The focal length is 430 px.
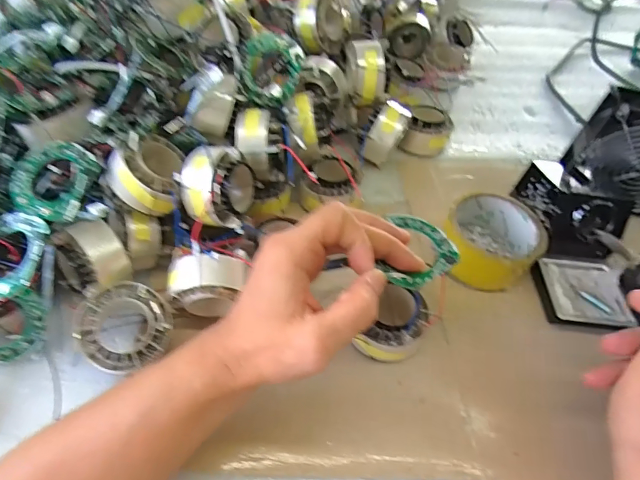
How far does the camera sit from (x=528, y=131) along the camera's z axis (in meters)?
0.601

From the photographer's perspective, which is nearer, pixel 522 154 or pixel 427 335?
pixel 427 335

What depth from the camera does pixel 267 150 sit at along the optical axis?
0.384 meters

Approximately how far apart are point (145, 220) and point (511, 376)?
1.074 feet

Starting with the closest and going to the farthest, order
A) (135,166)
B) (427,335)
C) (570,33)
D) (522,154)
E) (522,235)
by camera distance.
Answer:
(135,166) → (427,335) → (522,235) → (522,154) → (570,33)

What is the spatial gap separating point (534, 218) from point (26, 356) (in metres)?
0.459

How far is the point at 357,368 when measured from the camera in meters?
0.363

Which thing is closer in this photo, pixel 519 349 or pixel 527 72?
pixel 519 349

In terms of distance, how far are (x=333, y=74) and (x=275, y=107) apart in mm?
93

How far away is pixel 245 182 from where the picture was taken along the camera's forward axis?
1.234 ft

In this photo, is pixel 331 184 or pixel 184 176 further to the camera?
pixel 331 184

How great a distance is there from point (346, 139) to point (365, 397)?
0.290 m

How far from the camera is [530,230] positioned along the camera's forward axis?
0.429 meters

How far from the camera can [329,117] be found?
0.474 metres

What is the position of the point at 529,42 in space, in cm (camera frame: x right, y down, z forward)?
(35.2, -33.5, 76.9)

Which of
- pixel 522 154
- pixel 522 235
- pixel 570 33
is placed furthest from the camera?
pixel 570 33

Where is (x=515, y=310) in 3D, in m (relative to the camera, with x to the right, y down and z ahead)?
(0.178, 0.065, 0.415)

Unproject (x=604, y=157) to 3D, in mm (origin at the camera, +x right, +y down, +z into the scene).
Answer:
(289, -84, 470)

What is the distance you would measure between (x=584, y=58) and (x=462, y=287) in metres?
0.525

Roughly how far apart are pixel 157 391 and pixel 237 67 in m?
0.297

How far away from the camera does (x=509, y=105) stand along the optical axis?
63.6cm

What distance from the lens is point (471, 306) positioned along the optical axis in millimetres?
415

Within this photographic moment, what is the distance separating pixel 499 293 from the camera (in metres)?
0.425
